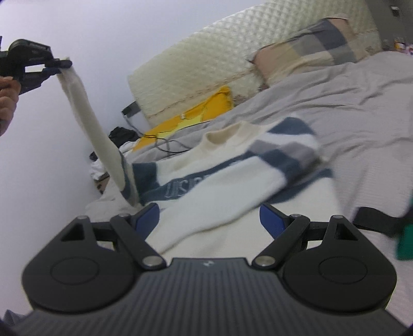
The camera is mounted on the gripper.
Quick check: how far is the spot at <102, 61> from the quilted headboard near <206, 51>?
32.8 inches

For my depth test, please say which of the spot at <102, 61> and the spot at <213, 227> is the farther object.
the spot at <102, 61>

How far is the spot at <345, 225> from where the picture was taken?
2.8 inches

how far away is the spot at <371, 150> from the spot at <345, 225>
12.4 inches

